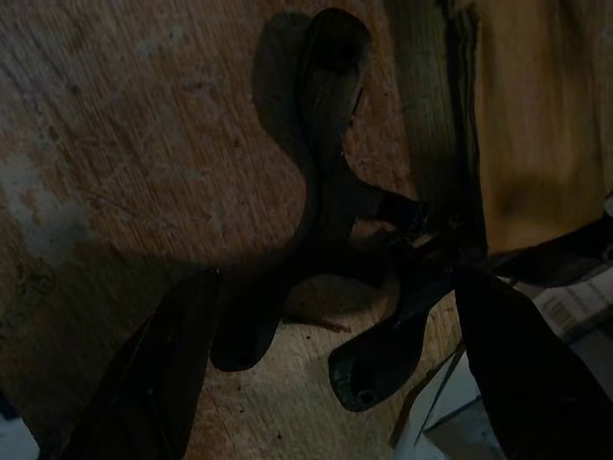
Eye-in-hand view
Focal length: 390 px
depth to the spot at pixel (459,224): 114 millimeters.
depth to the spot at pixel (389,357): 122 millimeters.
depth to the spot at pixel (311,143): 106 millimeters.
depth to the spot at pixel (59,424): 108 millimeters.
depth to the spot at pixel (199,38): 96 millimeters.
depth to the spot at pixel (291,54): 100 millimeters.
